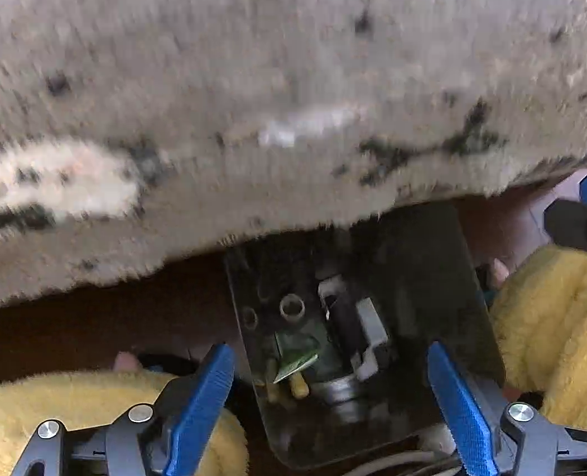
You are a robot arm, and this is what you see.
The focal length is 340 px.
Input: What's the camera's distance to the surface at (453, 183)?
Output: Approx. 0.204 m
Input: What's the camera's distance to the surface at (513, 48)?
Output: Approx. 0.107 m
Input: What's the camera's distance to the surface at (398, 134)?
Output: Approx. 0.152 m
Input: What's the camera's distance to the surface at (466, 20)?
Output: Approx. 0.095 m
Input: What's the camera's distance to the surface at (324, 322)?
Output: Approx. 0.416 m
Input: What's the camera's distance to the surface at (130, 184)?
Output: Approx. 0.130 m
